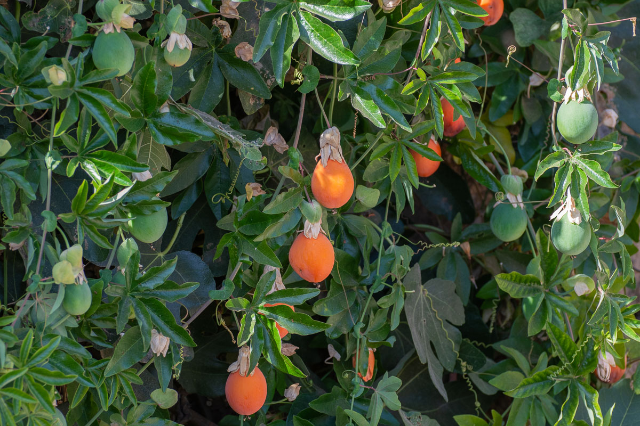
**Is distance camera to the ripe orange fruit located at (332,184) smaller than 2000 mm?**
Yes.

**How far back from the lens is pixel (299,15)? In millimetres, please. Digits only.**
897

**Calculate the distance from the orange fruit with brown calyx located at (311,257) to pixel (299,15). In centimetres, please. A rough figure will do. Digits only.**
26

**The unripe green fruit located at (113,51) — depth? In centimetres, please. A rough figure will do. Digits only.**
86

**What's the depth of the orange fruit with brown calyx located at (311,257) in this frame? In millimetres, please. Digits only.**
955

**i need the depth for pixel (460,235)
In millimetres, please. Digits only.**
1303

